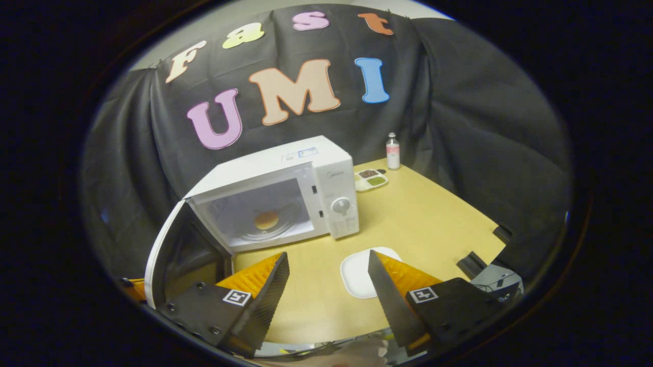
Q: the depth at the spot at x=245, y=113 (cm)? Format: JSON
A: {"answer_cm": 58}
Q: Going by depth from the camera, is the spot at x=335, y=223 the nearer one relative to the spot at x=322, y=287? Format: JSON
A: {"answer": false}
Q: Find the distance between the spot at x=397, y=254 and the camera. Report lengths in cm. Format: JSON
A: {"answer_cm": 34}
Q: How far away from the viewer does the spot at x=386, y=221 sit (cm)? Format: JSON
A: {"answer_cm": 46}
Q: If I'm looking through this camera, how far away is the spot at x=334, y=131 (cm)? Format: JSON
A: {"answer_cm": 72}
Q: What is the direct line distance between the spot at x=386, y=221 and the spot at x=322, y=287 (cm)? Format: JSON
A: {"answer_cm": 28}
